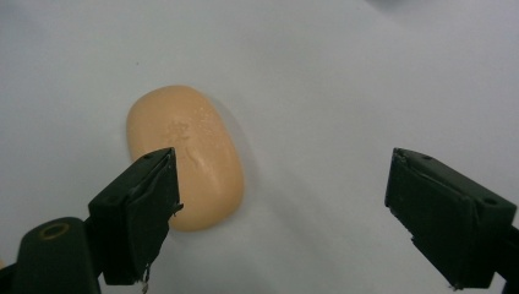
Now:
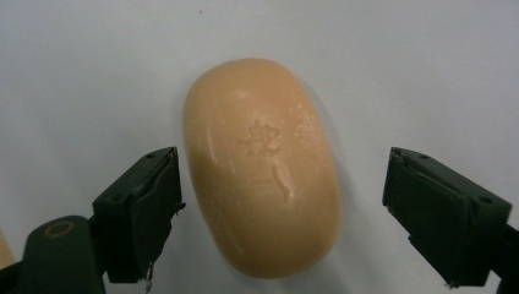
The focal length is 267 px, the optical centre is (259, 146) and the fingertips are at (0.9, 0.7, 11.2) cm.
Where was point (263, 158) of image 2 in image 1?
[178, 143]
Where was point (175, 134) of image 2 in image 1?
[123, 145]
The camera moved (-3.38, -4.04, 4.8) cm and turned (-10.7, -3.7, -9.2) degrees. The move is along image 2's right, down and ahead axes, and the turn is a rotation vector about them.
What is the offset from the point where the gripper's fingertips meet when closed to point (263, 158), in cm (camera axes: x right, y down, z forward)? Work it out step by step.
Match in image 1: (178, 143)
Lens distortion: small
Without the rotation = (178, 143) rotated by (10.7, 3.7, 9.2) degrees = (200, 81)
Disparity in y = 81 − 158 = -77 px
Pixels from centre = 81 − 146 = -65 px
Depth = (focal length × move down − pixels from centre × move ahead) ÷ disparity = (267 × (-4.04) − (-65) × 4.8) ÷ (-77) = (-1078.68 − (-312)) ÷ (-77) = -766.68 ÷ (-77) = 10.0 cm
Right of the camera = (x − centre x) × depth ÷ focal length = (263 − 259) × 10.0 ÷ 267 = 0.1 cm
Down from the camera = (y − centre y) × depth ÷ focal length = (158 − 146) × 10.0 ÷ 267 = 0.4 cm
From the fingertips = (right, down, depth) − fingertips = (0.1, 0.4, 10.0) − (0.9, 0.7, 11.2) = (-0.8, -0.3, -1.2) cm
Between the fingers? yes
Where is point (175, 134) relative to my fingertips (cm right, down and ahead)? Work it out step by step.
Match in image 1: (123, 145)
Lens distortion: small
Without the rotation = (123, 145) rotated by (10.7, 3.7, 9.2) degrees = (147, 75)
Disparity in y = 75 − 134 = -59 px
Pixels from centre = 75 − 146 = -71 px
Depth = (focal length × move down − pixels from centre × move ahead) ÷ disparity = (267 × (-4.04) − (-71) × 4.8) ÷ (-59) = (-1078.68 − (-340.8)) ÷ (-59) = -737.88 ÷ (-59) = 12.5 cm
Right of the camera = (x − centre x) × depth ÷ focal length = (175 − 259) × 12.5 ÷ 267 = -3.9 cm
Down from the camera = (y − centre y) × depth ÷ focal length = (134 − 146) × 12.5 ÷ 267 = -0.6 cm
From the fingertips = (right, down, depth) − fingertips = (-3.9, -0.6, 12.5) − (0.9, 0.7, 11.2) = (-4.8, -1.3, 1.3) cm
Between the fingers? no
